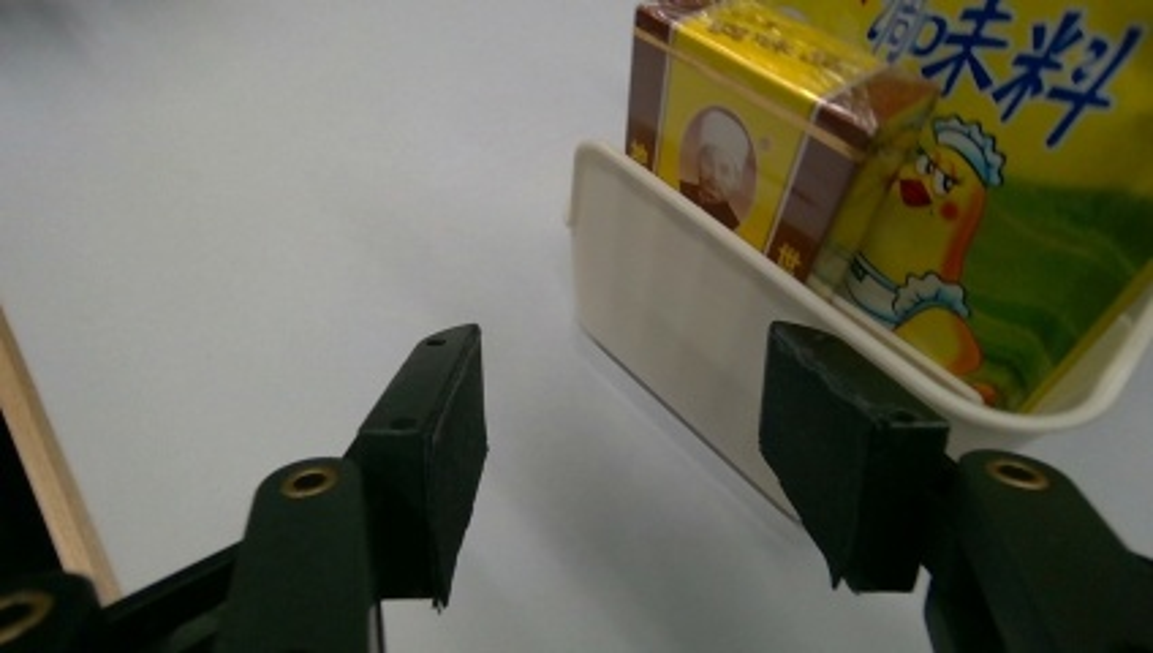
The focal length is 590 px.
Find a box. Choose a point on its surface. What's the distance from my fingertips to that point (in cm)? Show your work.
Where the fingertips would meet: pixel (622, 361), depth ~ 11.2 cm
Box: pixel (773, 115), depth ~ 12.0 cm
Forward = object depth - fingertip depth = 12.0 - 11.2 = 0.8 cm
Right of the fingertips ~ 3.2 cm
Down from the fingertips ~ -5.0 cm
Straight-line distance = sqrt(forward**2 + right**2 + down**2) = sqrt(0.8**2 + 3.2**2 + (-5.0)**2) = 6.0 cm
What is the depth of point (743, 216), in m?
0.14
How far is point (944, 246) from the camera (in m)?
0.13
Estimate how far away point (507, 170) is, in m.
0.29
